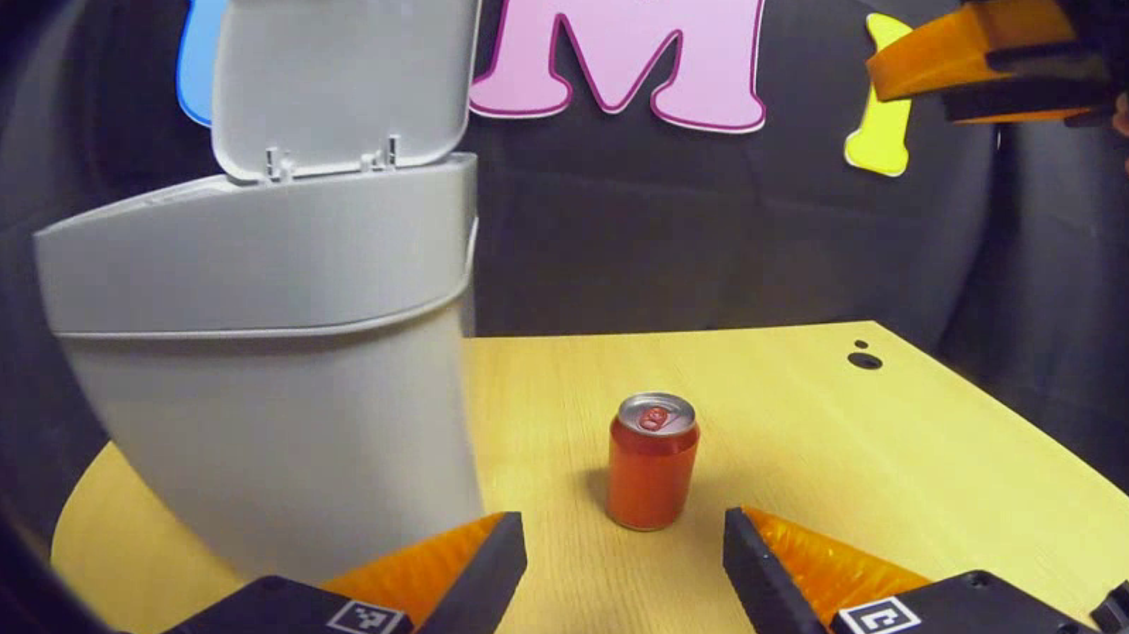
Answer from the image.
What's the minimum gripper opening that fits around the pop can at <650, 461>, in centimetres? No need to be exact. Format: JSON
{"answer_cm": 6}
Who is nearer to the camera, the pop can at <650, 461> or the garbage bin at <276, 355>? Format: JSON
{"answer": "garbage bin"}
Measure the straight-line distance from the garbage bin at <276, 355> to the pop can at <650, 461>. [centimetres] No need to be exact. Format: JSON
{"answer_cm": 25}
